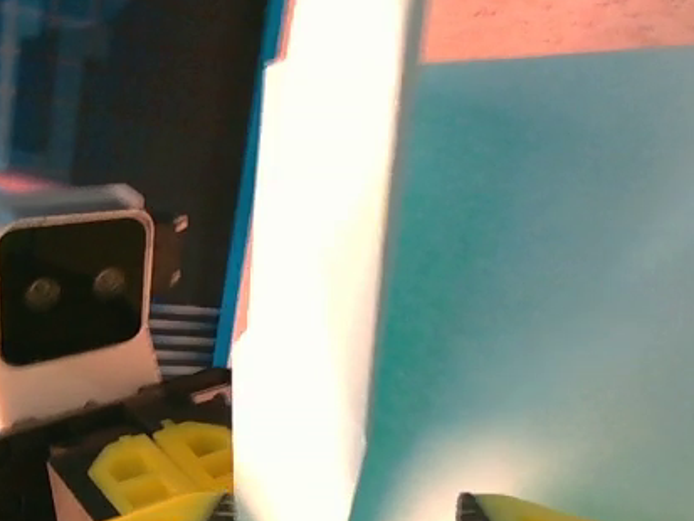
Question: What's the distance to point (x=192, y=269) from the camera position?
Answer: Roughly 720 millimeters.

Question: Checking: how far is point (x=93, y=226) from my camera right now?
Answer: Roughly 174 millimeters.

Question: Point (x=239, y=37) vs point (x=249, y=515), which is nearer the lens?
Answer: Point (x=249, y=515).

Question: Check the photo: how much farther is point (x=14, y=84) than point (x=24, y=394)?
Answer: Roughly 434 millimeters.

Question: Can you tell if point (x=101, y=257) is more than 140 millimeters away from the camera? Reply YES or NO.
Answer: YES.

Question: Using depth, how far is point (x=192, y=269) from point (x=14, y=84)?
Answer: Roughly 250 millimeters.

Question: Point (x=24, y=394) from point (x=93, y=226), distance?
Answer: Roughly 52 millimeters.

